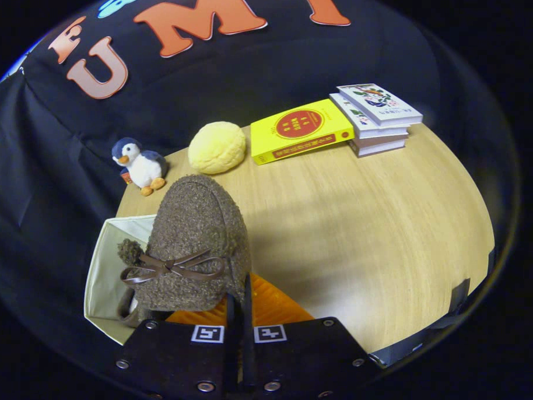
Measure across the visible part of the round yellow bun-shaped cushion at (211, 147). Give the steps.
Actual size ≈ 14.6 cm
Endpoints: (189, 147), (245, 147)
Size in pixels = 245 − 189 = 56 px
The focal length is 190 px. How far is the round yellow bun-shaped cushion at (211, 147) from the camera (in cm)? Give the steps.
Distance from the camera = focal length × actual size / size in pixels = 190 × 14.6 / 56 = 49.5 cm
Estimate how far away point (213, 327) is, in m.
0.065
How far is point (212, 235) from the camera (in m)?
0.127
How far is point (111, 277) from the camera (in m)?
0.299
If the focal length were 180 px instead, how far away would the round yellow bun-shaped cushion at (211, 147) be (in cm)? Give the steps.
Distance from the camera = focal length × actual size / size in pixels = 180 × 14.6 / 56 = 46.9 cm
